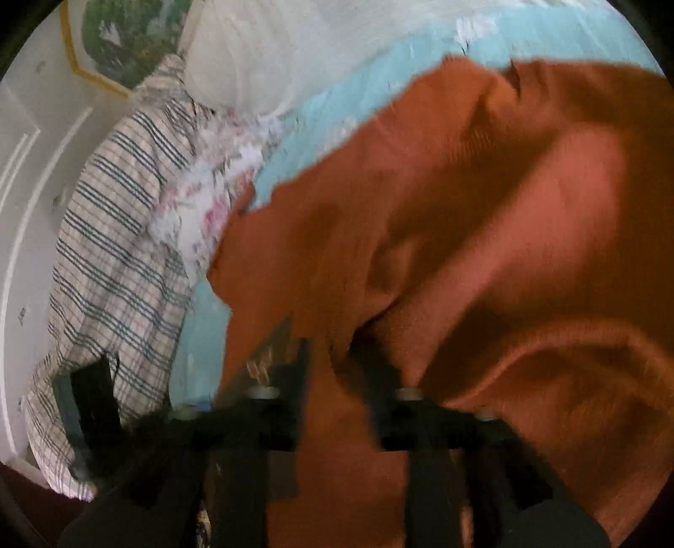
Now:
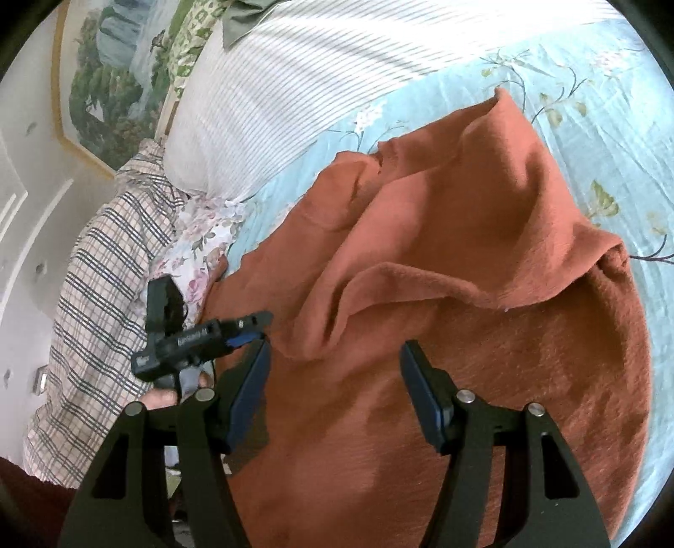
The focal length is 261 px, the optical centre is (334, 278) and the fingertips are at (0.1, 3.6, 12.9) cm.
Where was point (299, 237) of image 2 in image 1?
[374, 169]
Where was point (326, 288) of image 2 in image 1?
[457, 295]
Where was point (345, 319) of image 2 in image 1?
[498, 371]
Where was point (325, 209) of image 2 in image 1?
[423, 133]
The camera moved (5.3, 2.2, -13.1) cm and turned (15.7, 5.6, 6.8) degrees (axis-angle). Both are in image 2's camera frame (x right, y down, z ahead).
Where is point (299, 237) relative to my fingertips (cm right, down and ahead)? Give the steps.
In image 1: (374, 169)
Lens distortion: small
With the camera's turn undone = (374, 169) rotated by (-15.7, -5.6, -6.8) degrees = (338, 244)
Shift in x = 338 − 299 = 39 px
Pixels from centre = 338 − 334 = 4 px
Depth = (focal length × move right − pixels from centre × move ahead) ÷ shift = (261 × 5.3 − 4 × (-13.1)) ÷ 39 = (1383.3 − (-52.4)) ÷ 39 = 1435.7 ÷ 39 = 36.8 cm
Right of the camera ≈ -5.1 cm
Down from the camera ≈ -5.9 cm
From the fingertips = (right, down, depth) − fingertips = (-5.1, -5.9, 36.8) − (0.1, 3.6, 12.9) = (-5.2, -9.5, 23.9) cm
If I closed now, would that point be between the fingertips? no
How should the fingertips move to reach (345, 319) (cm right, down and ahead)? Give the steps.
In image 1: (498, 371)
Lens distortion: too large to triangulate
Depth by eye ≈ 21.9 cm
Right of the camera = (x − centre x) × depth ÷ focal length = (345 − 334) × 21.9 ÷ 261 = 0.9 cm
Down from the camera = (y − centre y) × depth ÷ focal length = (319 − 278) × 21.9 ÷ 261 = 3.4 cm
From the fingertips = (right, down, depth) − fingertips = (0.9, 3.4, 21.9) − (0.1, 3.6, 12.9) = (0.8, -0.2, 9.0) cm
If I closed now, would that point be between the fingertips? no
